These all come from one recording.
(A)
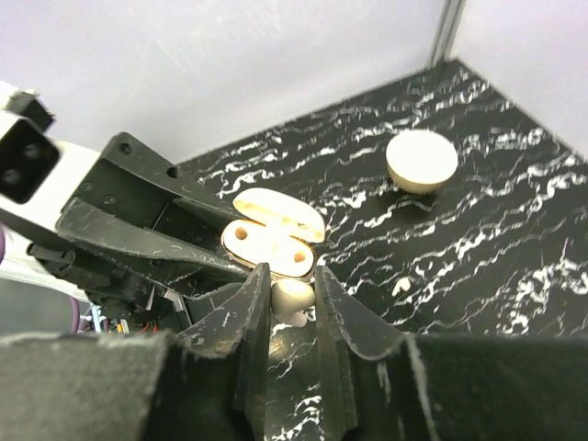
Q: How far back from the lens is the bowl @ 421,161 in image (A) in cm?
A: about 63.2 cm
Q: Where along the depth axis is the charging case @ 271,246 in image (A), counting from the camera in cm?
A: about 19.4 cm
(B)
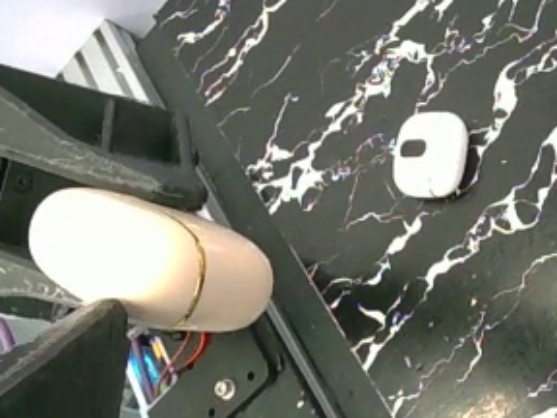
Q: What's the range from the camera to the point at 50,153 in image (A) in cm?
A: about 21.9 cm
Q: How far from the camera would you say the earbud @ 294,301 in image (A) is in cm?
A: about 13.8 cm
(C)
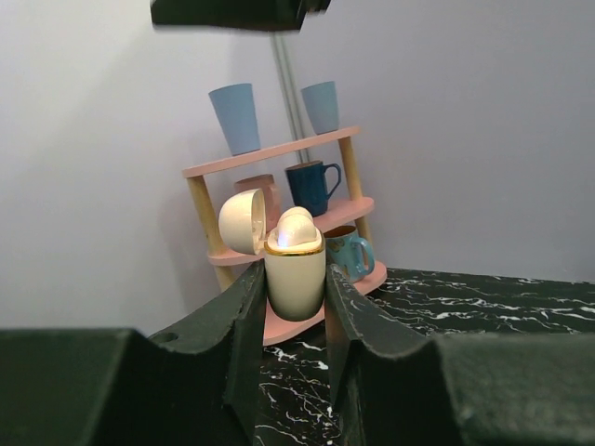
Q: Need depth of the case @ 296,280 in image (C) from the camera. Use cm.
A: about 12.3 cm
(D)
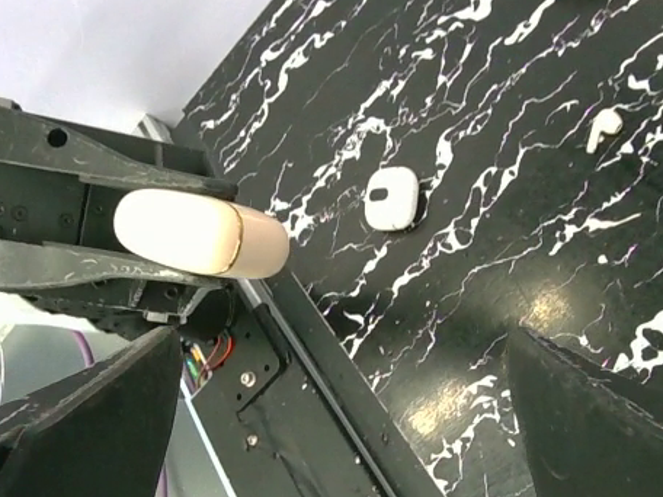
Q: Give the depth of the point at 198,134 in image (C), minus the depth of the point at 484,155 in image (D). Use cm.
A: 35.4 cm
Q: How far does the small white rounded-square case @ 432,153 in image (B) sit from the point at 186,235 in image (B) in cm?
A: about 31.7 cm
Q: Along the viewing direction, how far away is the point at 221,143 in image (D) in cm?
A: about 64.5 cm
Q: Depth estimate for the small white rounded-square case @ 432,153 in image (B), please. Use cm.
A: about 45.1 cm
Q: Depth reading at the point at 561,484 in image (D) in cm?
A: about 10.7 cm
